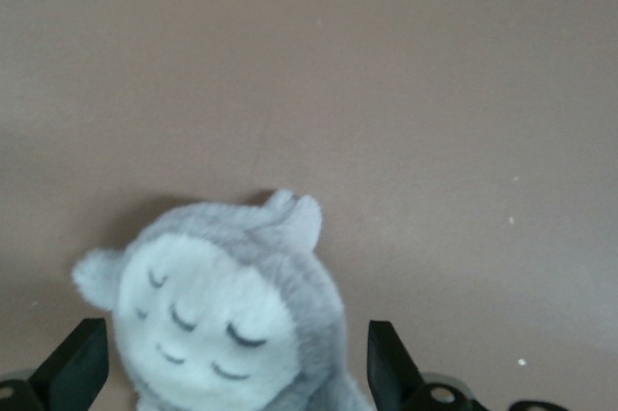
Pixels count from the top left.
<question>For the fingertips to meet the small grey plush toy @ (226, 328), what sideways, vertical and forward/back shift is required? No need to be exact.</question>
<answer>Left: 2 millimetres, up: 18 millimetres, back: 25 millimetres.</answer>
